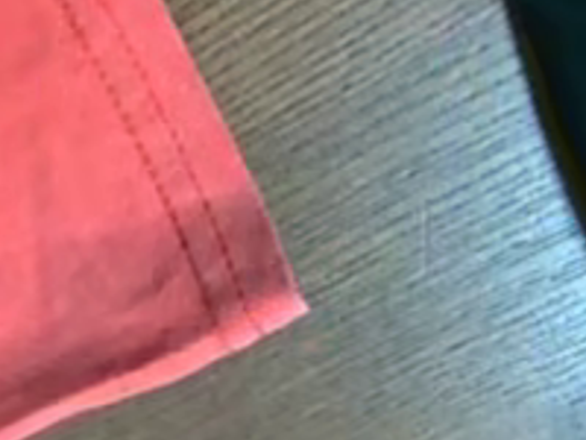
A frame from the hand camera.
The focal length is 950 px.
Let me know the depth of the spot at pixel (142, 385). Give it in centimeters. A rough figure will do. 17 cm
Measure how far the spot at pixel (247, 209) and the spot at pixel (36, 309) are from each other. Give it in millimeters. 43 mm
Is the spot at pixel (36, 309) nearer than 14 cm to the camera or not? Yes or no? no
